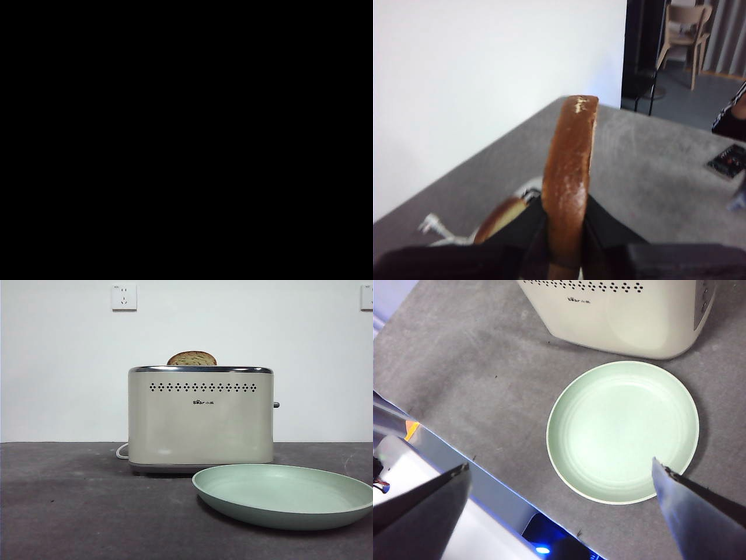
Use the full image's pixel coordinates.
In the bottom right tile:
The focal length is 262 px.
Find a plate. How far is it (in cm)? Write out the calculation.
Location: (623, 431)
Opposite edges: (563, 480), (681, 383)
Apparent size = sqrt((681 - 563)^2 + (480 - 383)^2) = 153 px
True size: about 19.9 cm
Depth = focal length * true size / apparent size = 262 * 19.9 / 153 = 34.1 cm
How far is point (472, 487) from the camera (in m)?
0.772
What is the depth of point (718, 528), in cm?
8.7
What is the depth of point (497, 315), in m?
0.568
